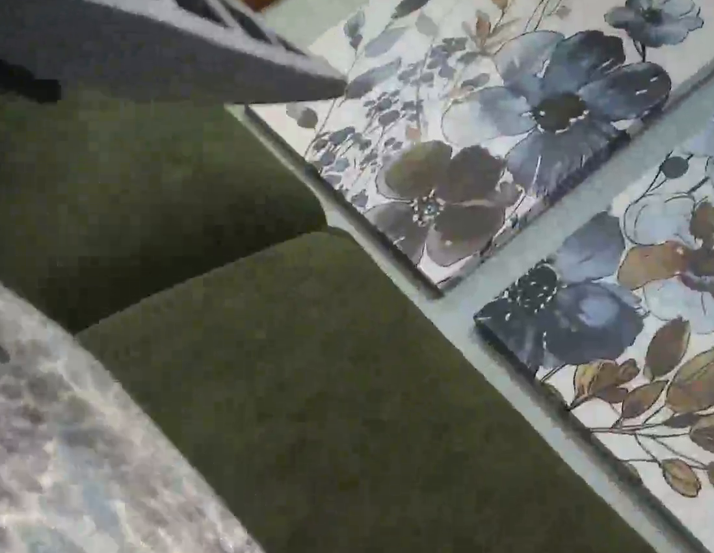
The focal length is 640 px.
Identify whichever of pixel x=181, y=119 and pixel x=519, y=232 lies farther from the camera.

pixel x=519, y=232

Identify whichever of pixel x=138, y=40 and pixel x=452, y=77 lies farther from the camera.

pixel x=452, y=77

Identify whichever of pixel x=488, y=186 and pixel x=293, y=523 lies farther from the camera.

pixel x=488, y=186

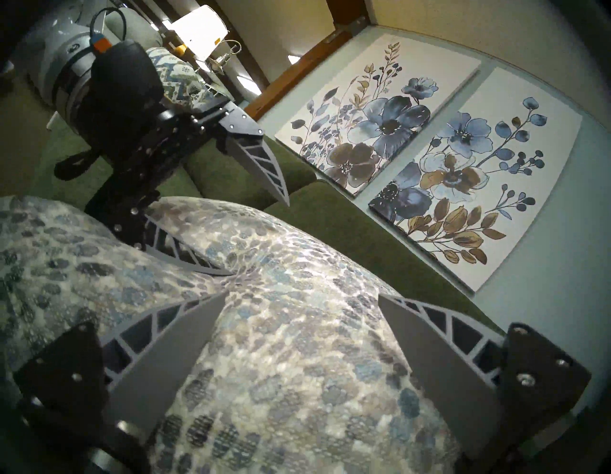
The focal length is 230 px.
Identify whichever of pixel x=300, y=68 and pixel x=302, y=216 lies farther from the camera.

pixel x=300, y=68

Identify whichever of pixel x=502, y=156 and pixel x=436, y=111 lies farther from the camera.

pixel x=436, y=111

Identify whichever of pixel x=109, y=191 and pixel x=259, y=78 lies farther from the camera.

pixel x=259, y=78

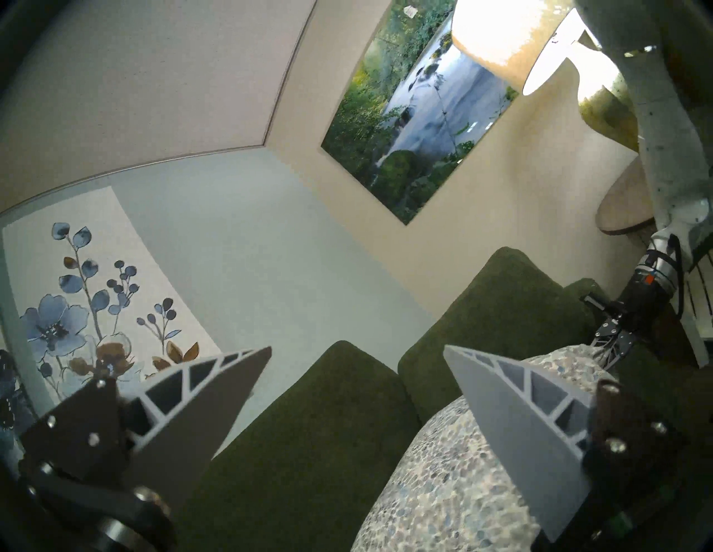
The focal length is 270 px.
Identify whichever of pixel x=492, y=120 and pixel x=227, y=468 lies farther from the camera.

pixel x=492, y=120

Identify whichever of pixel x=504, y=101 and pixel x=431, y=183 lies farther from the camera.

pixel x=431, y=183

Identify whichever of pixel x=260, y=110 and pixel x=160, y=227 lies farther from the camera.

pixel x=260, y=110

